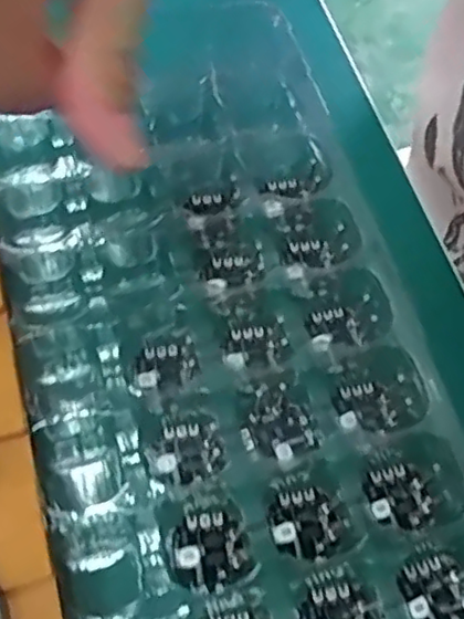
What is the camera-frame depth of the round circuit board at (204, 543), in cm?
22.3
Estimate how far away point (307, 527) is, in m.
0.23
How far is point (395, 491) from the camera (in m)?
0.23
